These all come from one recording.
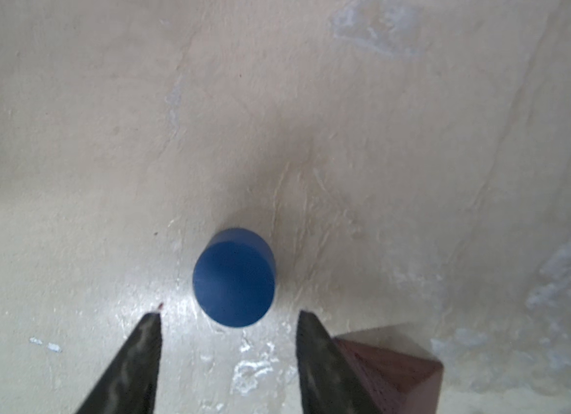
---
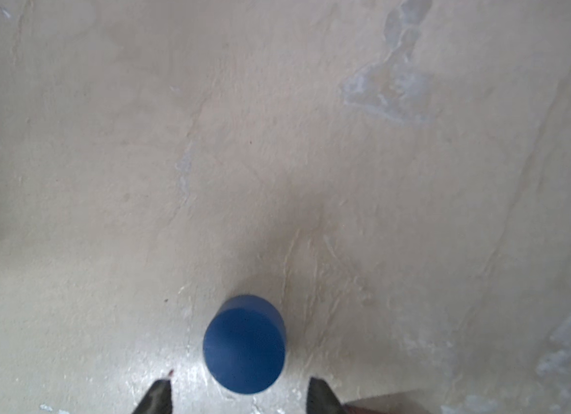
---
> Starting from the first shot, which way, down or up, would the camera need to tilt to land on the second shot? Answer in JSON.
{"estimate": "up"}
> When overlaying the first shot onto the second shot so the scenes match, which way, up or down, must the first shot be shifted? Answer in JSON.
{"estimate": "down"}
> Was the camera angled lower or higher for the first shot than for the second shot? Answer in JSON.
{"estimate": "lower"}
